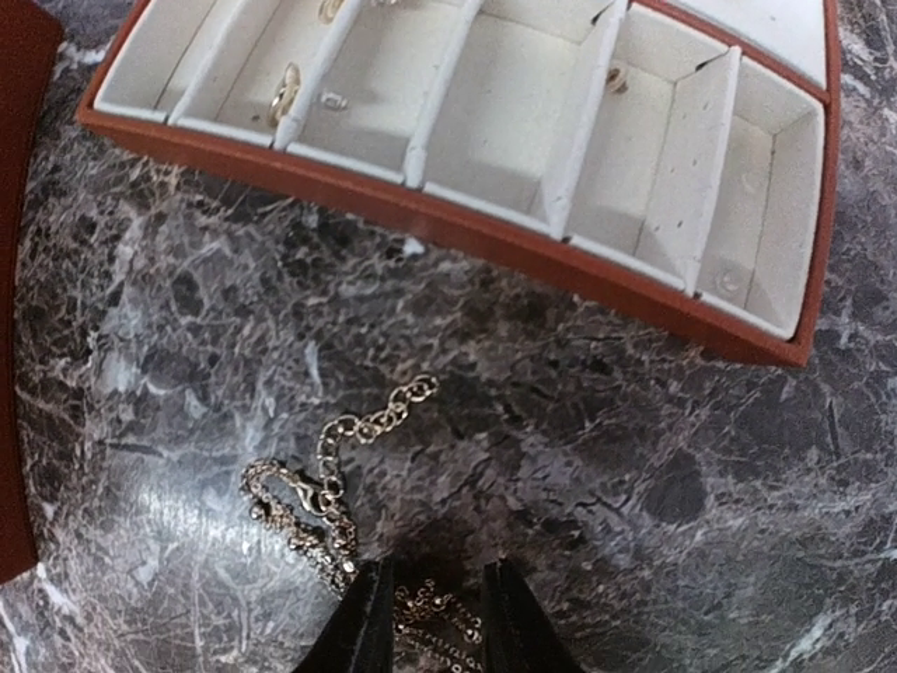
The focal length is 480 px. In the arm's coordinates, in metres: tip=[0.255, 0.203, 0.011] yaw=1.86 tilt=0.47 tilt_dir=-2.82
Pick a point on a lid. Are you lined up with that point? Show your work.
Lid: at (786, 28)
Where the gripper would land: (437, 576)
Error right in the picture ≈ 0.078 m
Error up in the picture ≈ 0.120 m
Picture right, in the arm's axes = (cos(yaw), sin(yaw)) = (cos(1.86), sin(1.86)) = (-0.285, 0.958)
Picture up, in the arm's axes = (-sin(yaw), cos(yaw)) = (-0.958, -0.285)
Move = error right * picture right + error up * picture up = 0.078 * (-0.285, 0.958) + 0.120 * (-0.958, -0.285) = (-0.137, 0.041) m
Goal = tip + move = (0.255, 0.203) + (-0.137, 0.041) = (0.118, 0.244) m
Distance to move = sqrt((-0.137)^2 + 0.041^2) = 0.143 m
Lined up (within 0.02 m)? 0.143 >= 0.02, so no
